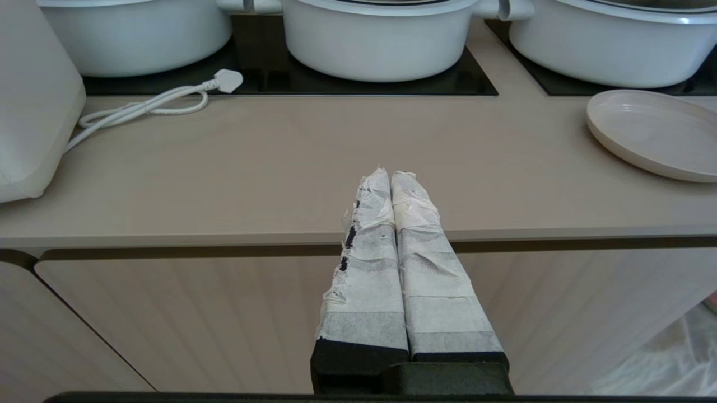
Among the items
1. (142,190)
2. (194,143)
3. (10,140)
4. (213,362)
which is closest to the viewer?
(10,140)

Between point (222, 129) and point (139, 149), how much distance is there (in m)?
0.101

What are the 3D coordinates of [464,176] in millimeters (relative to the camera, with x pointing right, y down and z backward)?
(120, -37, -430)

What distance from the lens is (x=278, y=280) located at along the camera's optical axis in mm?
411

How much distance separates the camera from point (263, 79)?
1.875 feet

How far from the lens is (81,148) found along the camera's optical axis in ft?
1.460

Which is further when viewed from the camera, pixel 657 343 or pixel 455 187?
pixel 657 343

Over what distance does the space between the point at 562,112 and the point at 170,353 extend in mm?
676

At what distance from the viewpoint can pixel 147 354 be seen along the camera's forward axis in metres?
0.531

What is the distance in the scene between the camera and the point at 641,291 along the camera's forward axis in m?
0.468

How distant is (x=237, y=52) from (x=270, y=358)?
0.517m

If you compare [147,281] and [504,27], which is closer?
[147,281]

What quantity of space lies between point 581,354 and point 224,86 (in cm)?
70.7

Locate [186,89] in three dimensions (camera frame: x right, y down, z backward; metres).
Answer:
(-0.246, -0.165, -0.506)

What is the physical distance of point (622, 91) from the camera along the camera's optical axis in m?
0.542

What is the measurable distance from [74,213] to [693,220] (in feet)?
2.155

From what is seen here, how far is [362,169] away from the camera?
43.1 cm

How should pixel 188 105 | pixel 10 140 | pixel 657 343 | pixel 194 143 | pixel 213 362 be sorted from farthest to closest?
pixel 657 343, pixel 213 362, pixel 188 105, pixel 194 143, pixel 10 140

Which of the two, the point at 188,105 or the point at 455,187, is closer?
the point at 455,187

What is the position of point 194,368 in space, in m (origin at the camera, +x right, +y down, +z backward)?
(-0.266, 0.257, -0.575)

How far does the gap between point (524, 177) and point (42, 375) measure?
2.521 feet

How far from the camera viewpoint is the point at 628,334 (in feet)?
1.851

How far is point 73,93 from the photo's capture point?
44.8 cm
